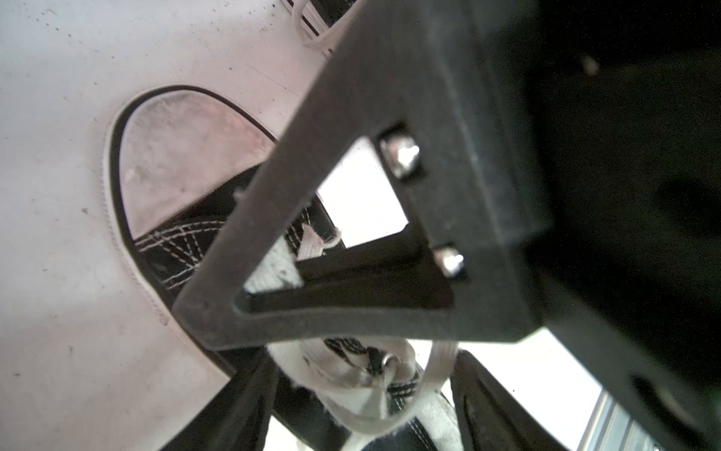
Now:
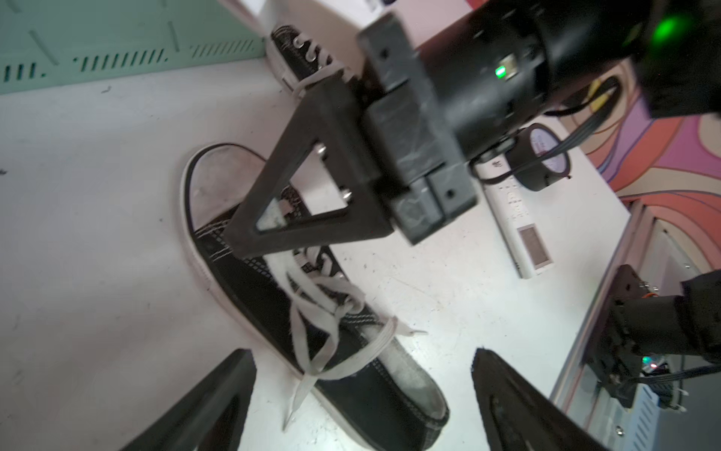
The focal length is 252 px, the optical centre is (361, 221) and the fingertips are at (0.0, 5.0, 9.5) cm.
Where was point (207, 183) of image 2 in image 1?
[149, 159]
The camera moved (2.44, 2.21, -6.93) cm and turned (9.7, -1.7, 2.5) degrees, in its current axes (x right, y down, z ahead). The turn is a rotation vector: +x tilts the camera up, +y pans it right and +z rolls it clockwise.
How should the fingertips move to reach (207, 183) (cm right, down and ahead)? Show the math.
In image 1: (149, 159)
Lens distortion: small
Corrected for the turn = (149, 159) rotated by (-9.7, 1.7, -2.5) degrees = (165, 212)
Parallax in x = 165 - 207 = -42 px
Pixels from centre = 165 - 361 = -196 px
Depth = (focal length · move right - pixels from centre · move ahead) / parallax = (252 · 2.44 - (-196) · (-6.93)) / (-42) = (614.88 - 1358.28) / (-42) = -743.4 / (-42) = 17.7 cm
Right of the camera ≈ -10.8 cm
Down from the camera ≈ -2.5 cm
Offset = (right, down, depth) - fingertips = (-10.8, -2.5, 17.7) - (0.0, 5.0, 9.5) = (-10.8, -7.5, 8.2) cm
Is that point where the fingertips would close? no
